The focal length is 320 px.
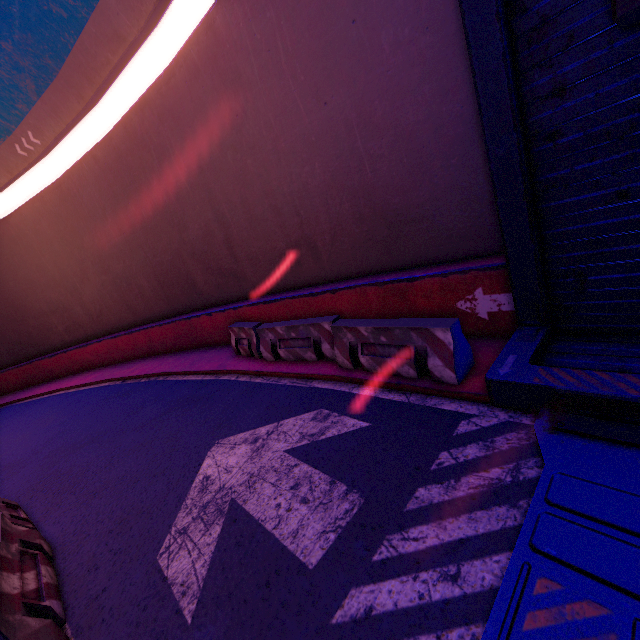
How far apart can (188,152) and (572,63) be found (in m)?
8.68

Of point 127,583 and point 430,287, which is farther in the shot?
point 430,287

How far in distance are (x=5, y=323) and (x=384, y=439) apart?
21245 mm

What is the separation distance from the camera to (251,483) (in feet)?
14.8

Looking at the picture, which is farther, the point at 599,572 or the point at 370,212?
the point at 370,212

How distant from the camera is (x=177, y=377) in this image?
33.3ft

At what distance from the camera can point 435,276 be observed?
5.77m

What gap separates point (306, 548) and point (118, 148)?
12324 mm

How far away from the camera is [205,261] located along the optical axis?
10.6 meters

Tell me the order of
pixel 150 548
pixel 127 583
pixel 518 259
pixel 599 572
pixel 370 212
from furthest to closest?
1. pixel 370 212
2. pixel 518 259
3. pixel 150 548
4. pixel 127 583
5. pixel 599 572

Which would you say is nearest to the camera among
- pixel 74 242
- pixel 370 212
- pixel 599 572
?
pixel 599 572

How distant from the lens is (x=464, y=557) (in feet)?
8.99

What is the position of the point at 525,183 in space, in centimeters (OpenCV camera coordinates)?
(265, -176, 412)

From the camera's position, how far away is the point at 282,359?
7.88m

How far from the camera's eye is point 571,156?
12.7 ft

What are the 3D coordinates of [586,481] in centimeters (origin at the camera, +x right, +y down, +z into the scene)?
(240, 145, 288)

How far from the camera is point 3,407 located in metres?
15.4

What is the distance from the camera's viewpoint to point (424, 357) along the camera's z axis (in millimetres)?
5023

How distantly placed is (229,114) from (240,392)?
6.64m

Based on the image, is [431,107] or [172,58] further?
[172,58]

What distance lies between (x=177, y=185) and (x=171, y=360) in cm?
608

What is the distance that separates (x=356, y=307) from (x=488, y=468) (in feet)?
14.6

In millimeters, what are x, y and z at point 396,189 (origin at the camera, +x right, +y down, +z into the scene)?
(1460, -2490, 6105)
